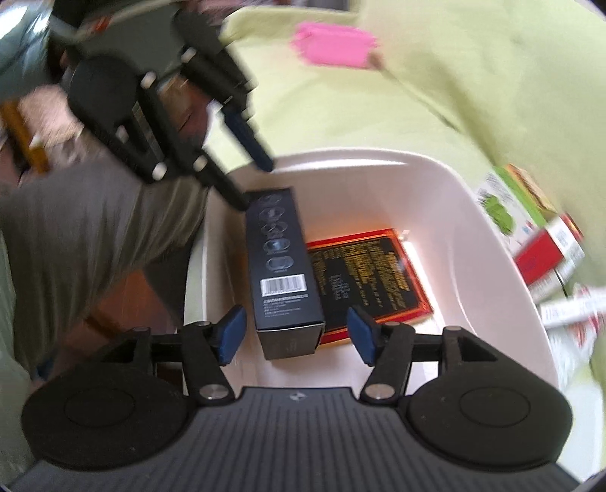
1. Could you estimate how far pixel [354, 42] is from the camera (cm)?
69.7 centimetres
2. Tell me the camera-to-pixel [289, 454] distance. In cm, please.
4.0 centimetres
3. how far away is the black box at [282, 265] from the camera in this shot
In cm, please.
19.7 centimetres
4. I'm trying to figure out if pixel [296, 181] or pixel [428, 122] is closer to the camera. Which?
pixel [296, 181]
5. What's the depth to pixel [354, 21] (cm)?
96.0 centimetres
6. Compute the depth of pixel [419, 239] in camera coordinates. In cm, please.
29.5 centimetres
